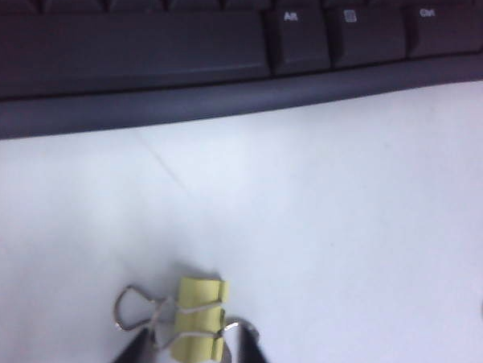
Query: How long is a straight line from the fingertips to the yellow clip at column 199, row 320? Use centimeters.
Result: 2.3cm.
